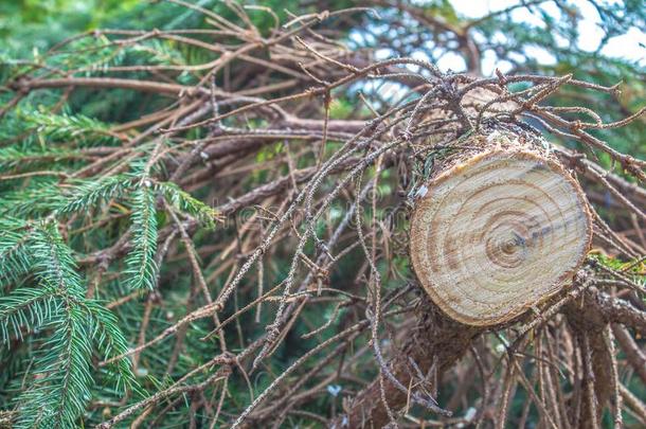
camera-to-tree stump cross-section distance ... 606 millimeters.
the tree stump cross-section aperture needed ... 105 millimeters.
